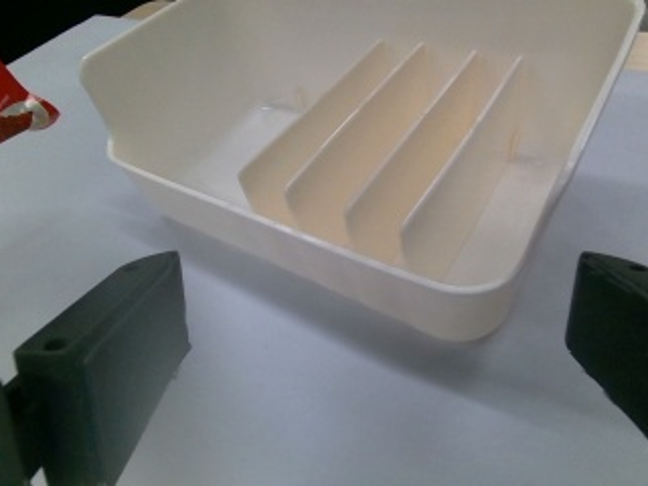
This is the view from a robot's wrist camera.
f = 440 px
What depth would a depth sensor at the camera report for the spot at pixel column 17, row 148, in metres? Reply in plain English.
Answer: The camera is 0.360 metres from the spot at pixel column 17, row 148.
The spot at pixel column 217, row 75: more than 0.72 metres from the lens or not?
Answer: no
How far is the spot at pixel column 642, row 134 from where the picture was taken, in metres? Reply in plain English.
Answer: The spot at pixel column 642, row 134 sits about 0.239 metres away.
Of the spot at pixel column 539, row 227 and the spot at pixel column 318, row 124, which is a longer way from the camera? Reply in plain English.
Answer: I think the spot at pixel column 318, row 124.
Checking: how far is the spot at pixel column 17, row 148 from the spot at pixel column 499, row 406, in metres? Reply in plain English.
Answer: About 0.395 metres, straight-line.
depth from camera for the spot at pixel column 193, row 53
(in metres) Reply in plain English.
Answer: About 0.272 metres.
